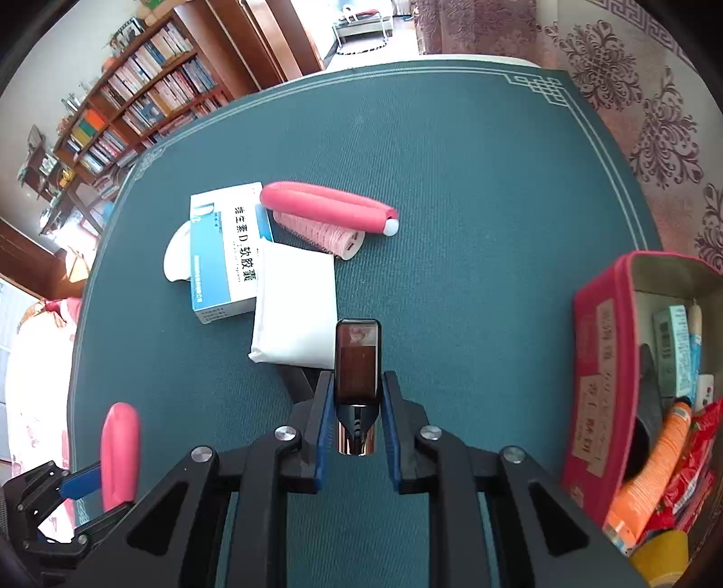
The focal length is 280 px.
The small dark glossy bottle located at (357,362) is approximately 2 cm in width.
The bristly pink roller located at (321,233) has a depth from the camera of 18 cm.
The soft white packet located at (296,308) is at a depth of 15 cm.
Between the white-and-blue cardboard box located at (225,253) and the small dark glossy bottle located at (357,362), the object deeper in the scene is the white-and-blue cardboard box.
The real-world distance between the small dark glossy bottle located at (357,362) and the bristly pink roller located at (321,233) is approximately 10 cm.
